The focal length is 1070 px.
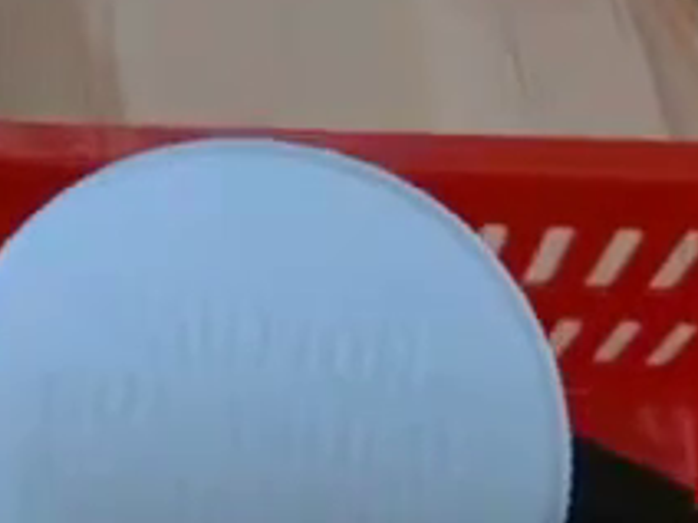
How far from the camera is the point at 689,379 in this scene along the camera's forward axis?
15.3cm

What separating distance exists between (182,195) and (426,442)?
2.5 cm

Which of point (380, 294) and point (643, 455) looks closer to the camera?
point (380, 294)

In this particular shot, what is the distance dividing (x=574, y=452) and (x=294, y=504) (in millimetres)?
27

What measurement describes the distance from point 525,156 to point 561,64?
2.73 inches

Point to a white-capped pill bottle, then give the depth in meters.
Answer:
(255, 481), 0.074 meters

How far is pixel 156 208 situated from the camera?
79 millimetres

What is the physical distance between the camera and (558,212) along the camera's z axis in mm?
117

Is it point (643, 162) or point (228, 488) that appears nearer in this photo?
point (228, 488)

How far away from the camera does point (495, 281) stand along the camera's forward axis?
81mm

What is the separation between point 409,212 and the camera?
81 millimetres

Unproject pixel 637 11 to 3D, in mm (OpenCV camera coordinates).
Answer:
(44, -40, 180)

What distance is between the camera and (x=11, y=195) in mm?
106

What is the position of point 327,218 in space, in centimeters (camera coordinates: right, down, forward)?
(-0.2, -0.3, 8.0)

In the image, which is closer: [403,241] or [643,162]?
[403,241]

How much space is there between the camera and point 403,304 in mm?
79

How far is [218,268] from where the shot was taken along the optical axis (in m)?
0.078

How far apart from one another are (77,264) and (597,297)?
75 millimetres
